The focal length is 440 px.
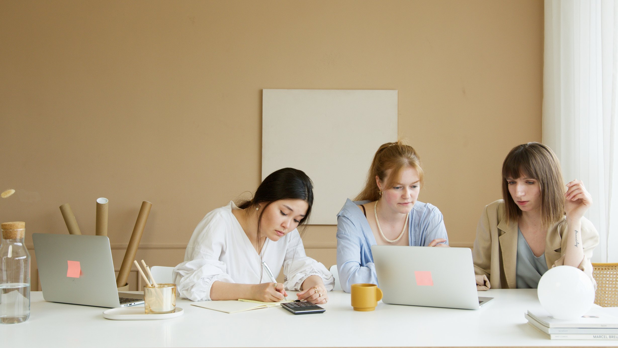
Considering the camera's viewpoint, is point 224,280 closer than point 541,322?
No

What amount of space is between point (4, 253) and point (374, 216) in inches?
56.4

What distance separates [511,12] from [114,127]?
301cm

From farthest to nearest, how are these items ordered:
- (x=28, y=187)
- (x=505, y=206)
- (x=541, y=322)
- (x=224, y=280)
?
(x=28, y=187)
(x=505, y=206)
(x=224, y=280)
(x=541, y=322)

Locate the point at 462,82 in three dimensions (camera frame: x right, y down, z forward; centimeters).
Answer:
(113, -67, 325)

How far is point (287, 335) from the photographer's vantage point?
110 centimetres

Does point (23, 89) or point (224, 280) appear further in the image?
point (23, 89)

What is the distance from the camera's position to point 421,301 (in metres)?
1.41

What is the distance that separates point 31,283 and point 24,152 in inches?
37.2

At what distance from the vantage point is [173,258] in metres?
3.19

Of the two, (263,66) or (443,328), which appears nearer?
(443,328)

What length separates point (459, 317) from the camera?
128 cm

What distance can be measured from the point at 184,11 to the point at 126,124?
927mm

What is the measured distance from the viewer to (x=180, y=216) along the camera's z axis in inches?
126

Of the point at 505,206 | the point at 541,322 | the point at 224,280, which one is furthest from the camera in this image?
the point at 505,206

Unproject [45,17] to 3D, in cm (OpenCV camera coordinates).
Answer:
(-191, -113, 322)

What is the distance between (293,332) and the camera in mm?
1129

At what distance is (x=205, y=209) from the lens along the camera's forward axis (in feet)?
10.5

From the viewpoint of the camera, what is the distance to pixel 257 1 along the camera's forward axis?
3254 millimetres

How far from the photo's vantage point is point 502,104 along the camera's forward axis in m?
3.25

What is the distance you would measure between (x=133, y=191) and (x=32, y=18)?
4.76 feet

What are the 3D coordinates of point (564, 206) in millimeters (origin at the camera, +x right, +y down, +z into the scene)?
(1042, 134, 1815)

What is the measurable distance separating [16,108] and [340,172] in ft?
7.79
